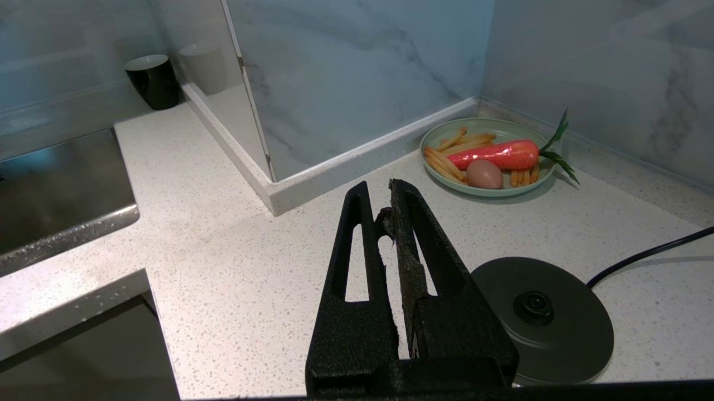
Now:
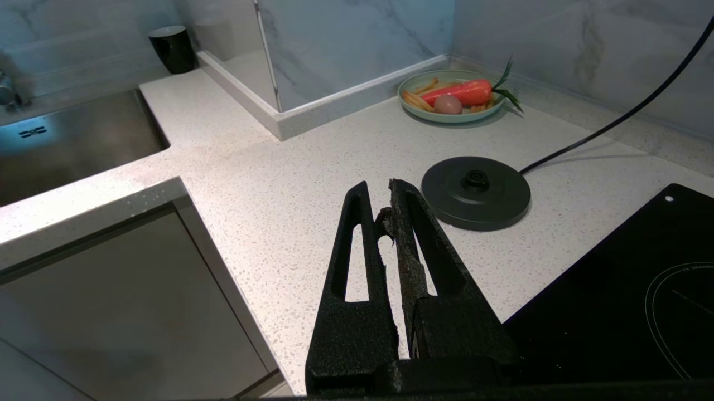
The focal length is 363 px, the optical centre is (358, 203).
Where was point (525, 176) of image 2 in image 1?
[596, 289]
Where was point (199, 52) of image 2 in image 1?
[185, 85]
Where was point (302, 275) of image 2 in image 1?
out of view
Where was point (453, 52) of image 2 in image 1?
[483, 95]
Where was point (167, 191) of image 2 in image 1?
[129, 287]
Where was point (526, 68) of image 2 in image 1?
[581, 124]
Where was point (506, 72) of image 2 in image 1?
[558, 133]
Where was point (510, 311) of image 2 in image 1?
out of view
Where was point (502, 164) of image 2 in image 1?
[562, 271]
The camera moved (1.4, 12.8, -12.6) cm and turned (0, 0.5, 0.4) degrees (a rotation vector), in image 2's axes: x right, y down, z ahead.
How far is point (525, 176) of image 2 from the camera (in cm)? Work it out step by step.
Same point in image 1: (596, 289)
Lens distortion: small
With the camera's turn undone = (596, 289) rotated by (0, -0.5, -0.4) degrees = (592, 287)
Parallax in y = 287 - 176 = 111 px
Pixels from centre = 287 - 203 = 84 px
Depth = (focal length * move down - pixels from centre * move ahead) / parallax = (363 * 12.8 - 84 * (-12.6)) / 111 = (4646.4 - (-1058.4)) / 111 = 5704.8 / 111 = 51.4 cm
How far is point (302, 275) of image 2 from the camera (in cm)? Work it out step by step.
Same point in image 1: out of view, so can't triangulate
Estimated depth ≈ 41.0 cm
